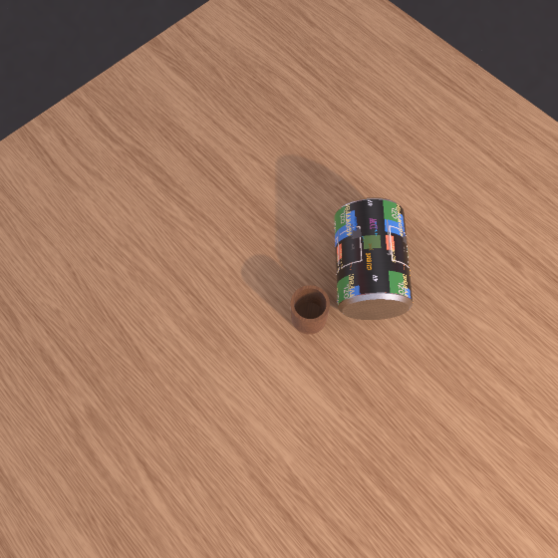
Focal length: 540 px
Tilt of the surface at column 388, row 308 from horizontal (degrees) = 90
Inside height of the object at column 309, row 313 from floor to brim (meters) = 0.042
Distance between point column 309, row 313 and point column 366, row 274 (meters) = 0.089
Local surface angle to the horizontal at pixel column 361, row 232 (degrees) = 23
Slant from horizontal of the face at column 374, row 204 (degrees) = 1
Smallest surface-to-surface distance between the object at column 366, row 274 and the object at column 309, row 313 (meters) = 0.009
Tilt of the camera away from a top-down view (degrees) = 22
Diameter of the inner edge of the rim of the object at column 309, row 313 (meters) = 0.032
